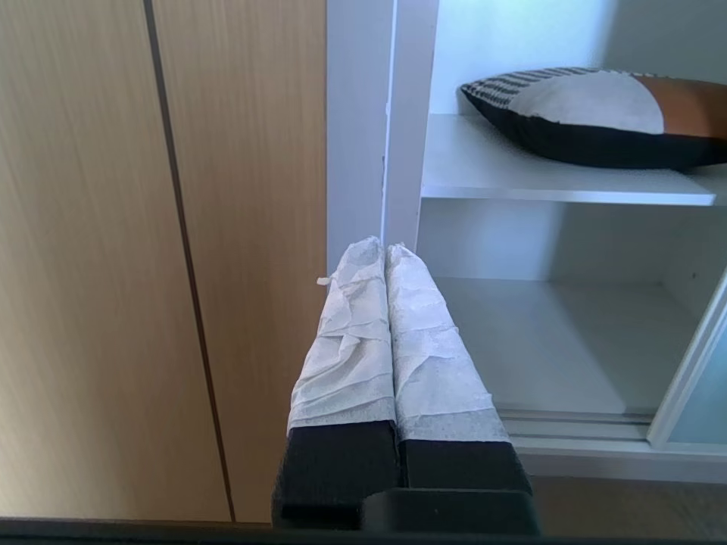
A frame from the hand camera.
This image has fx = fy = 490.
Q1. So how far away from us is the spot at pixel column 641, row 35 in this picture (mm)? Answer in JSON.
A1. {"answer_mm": 1083}

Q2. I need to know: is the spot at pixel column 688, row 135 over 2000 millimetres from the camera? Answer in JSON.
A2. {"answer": false}

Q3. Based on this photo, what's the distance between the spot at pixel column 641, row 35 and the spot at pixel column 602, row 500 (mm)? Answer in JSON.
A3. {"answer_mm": 956}

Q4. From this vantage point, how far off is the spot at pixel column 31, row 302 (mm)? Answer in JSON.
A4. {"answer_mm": 688}

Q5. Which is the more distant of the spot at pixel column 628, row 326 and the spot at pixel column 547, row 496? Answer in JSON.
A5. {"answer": "spot at pixel column 628, row 326"}

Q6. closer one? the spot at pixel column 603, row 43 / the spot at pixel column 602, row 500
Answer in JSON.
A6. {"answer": "spot at pixel column 602, row 500"}

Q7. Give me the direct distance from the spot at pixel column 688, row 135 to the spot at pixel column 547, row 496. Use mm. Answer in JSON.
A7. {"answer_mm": 662}

